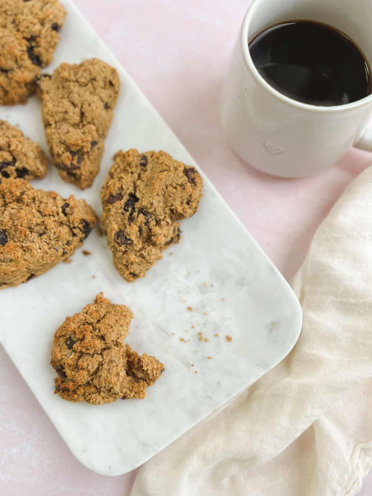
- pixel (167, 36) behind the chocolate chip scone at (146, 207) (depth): 81 mm
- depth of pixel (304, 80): 434 mm
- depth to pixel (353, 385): 465 mm
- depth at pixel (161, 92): 521 mm
